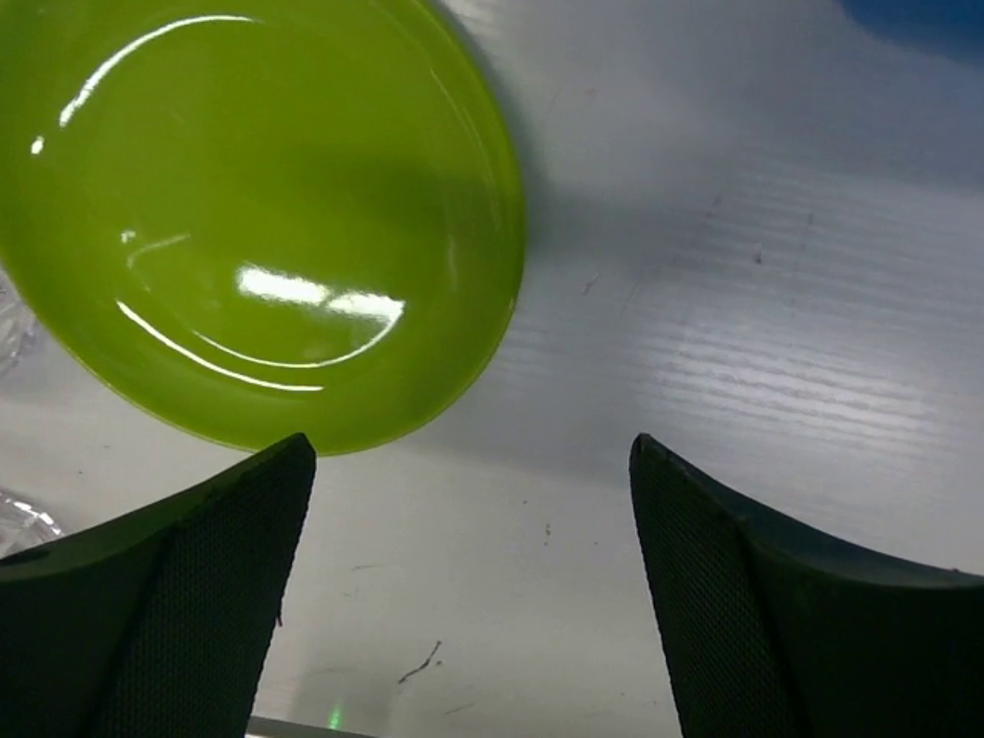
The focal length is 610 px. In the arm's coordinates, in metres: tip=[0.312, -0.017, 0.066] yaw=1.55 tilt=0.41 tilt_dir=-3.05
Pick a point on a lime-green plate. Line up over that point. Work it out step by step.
Lime-green plate: at (262, 196)
Where the gripper would land: (479, 367)
Error right in the image ≈ -0.063 m
Error up in the image ≈ 0.050 m
Image right, in the arm's axes = (cos(yaw), sin(yaw)) = (cos(1.55), sin(1.55)) = (0.021, 1.000)
Image up, in the arm's axes = (-sin(yaw), cos(yaw)) = (-1.000, 0.021)
Move = error right * image right + error up * image up = -0.063 * (0.021, 1.000) + 0.050 * (-1.000, 0.021) = (-0.051, -0.062) m
Target = tip + move = (0.312, -0.017) + (-0.051, -0.062) = (0.261, -0.079) m
Distance to move = sqrt((-0.051)^2 + (-0.062)^2) = 0.080 m
Already lined up (within 0.02 m)? 0.080 >= 0.02, so no
